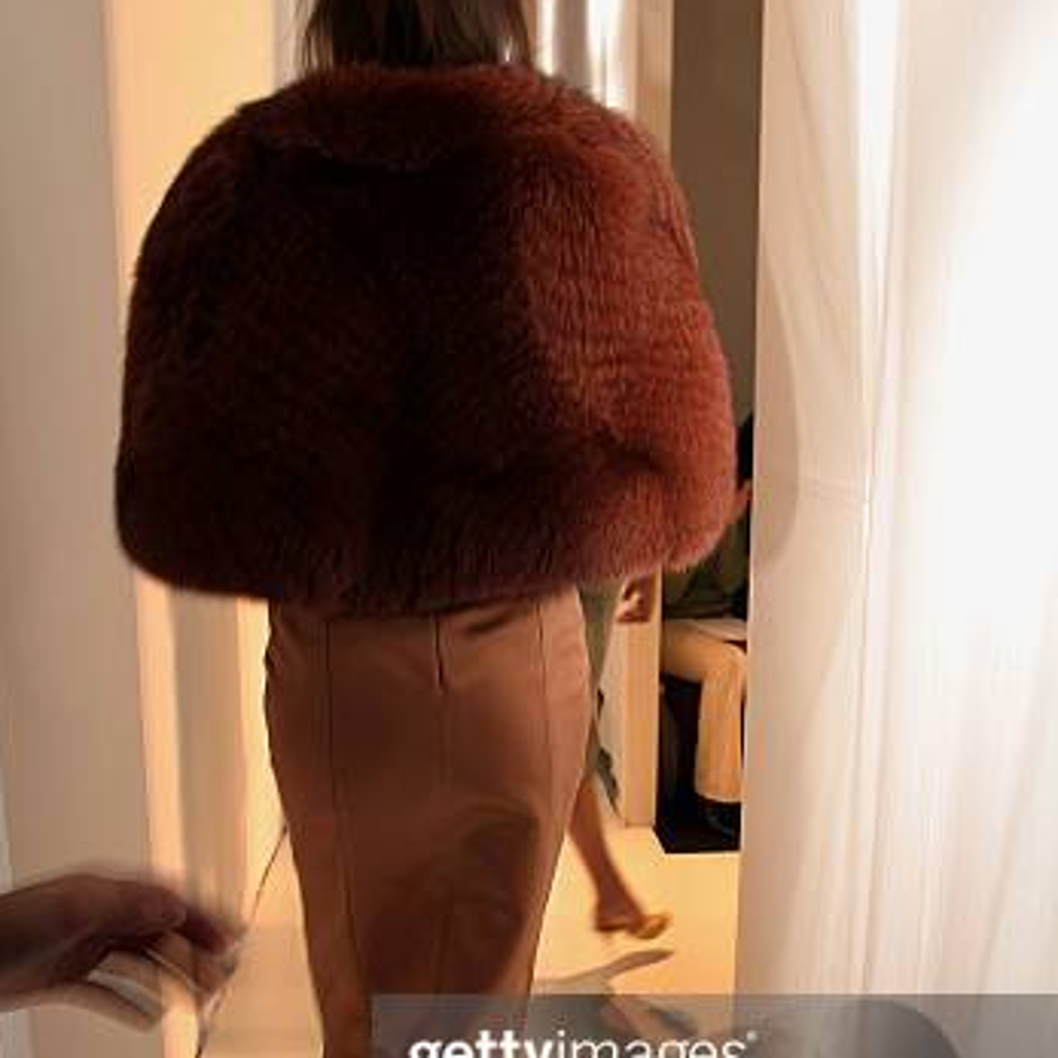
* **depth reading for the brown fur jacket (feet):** 6.4
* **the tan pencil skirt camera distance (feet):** 7.0
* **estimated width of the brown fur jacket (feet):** 1.7
